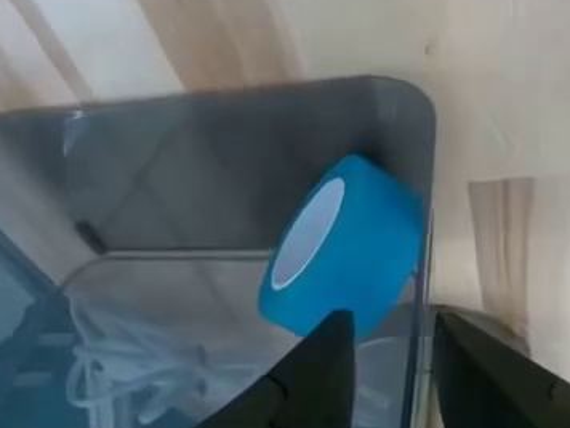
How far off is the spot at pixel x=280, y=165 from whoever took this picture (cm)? roughly 19.8 centimetres
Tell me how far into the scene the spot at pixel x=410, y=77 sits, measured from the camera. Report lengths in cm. roughly 15.9 centimetres
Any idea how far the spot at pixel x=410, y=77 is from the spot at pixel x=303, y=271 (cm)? roughly 6.7 centimetres
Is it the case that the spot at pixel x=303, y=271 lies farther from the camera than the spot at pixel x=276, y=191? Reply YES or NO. NO
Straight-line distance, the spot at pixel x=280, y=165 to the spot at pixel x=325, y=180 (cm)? roughly 2.7 centimetres
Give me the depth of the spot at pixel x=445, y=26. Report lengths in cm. roughly 14.5 centimetres
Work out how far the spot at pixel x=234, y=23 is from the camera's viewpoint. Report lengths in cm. roughly 16.4 centimetres
